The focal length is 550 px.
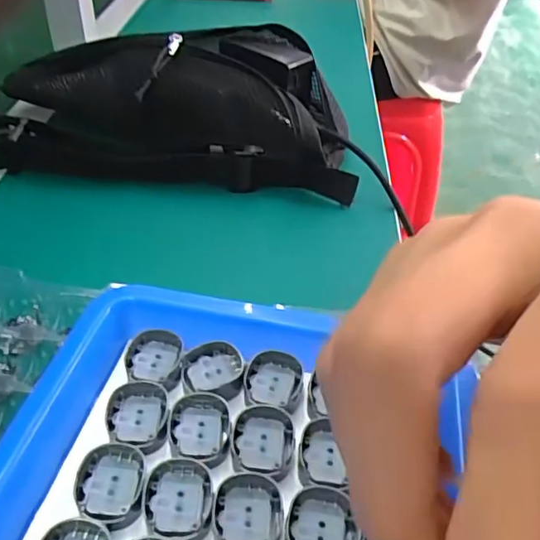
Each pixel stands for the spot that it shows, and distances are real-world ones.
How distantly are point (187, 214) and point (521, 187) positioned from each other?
1446mm

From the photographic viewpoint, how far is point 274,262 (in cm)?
41.7

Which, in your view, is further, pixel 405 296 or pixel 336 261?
pixel 336 261

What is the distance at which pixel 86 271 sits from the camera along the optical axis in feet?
1.332

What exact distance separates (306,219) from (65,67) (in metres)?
0.241

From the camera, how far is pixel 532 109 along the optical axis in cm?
192.1

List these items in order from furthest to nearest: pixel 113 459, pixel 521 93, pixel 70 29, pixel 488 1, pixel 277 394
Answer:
1. pixel 521 93
2. pixel 488 1
3. pixel 70 29
4. pixel 277 394
5. pixel 113 459

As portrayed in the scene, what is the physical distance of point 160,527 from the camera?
0.650 feet

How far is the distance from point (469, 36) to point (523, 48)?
160.4cm

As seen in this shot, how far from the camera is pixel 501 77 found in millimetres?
2209

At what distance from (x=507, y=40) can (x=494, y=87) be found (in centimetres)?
39.7

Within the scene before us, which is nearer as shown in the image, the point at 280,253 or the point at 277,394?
the point at 277,394

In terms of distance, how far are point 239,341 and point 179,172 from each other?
19.3 cm

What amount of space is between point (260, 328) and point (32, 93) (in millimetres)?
327

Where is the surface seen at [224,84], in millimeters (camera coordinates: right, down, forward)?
(-35, -143, 420)

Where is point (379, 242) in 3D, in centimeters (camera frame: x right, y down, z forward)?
(8.2, -2.1, 41.3)

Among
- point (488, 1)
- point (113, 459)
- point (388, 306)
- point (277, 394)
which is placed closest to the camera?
point (388, 306)

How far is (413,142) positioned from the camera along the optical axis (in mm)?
1140

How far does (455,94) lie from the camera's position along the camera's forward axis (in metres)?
1.103

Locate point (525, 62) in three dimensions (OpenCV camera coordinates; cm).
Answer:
(102.4, -83.2, 219.7)

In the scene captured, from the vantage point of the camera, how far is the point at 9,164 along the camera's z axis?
0.407 metres

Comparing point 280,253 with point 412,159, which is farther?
point 412,159

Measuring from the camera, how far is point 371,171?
1.356ft
